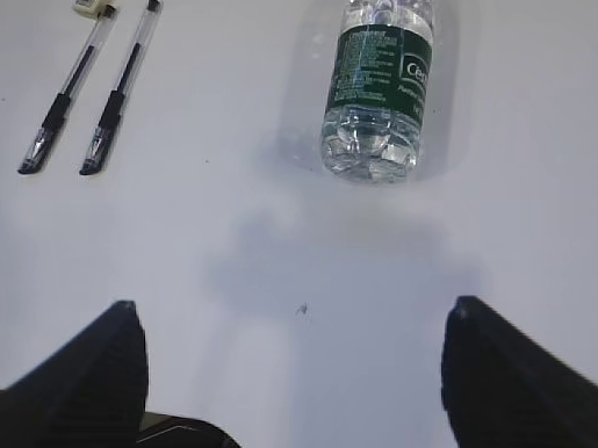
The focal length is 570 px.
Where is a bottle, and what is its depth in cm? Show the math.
Position in the image: (372, 124)
Edge pixels: (337, 54), (429, 65)
Size in pixels = √((429 − 337)² + (65 − 54)²) = 93 px
Actual size ≈ 5.6 cm
Depth = focal length × actual size ÷ size in pixels = 570 × 5.6 ÷ 93 = 34.3 cm
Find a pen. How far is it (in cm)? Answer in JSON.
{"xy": [103, 136], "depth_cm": 42.5}
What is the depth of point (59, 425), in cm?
8.0
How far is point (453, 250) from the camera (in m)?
0.350
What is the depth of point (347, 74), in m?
0.339
